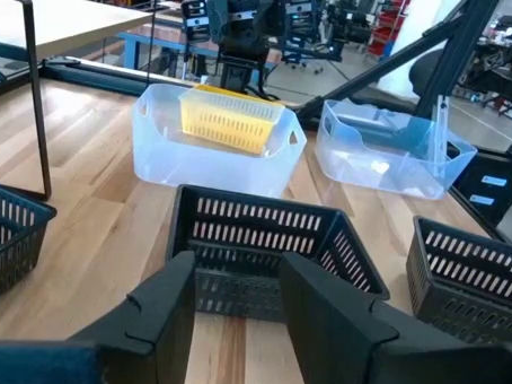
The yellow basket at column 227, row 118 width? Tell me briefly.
0.08 m
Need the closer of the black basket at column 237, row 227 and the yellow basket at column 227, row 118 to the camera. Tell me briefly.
It's the black basket.
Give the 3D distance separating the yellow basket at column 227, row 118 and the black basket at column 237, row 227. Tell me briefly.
Around 0.24 m, point to point.
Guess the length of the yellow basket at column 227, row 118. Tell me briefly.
around 0.14 m
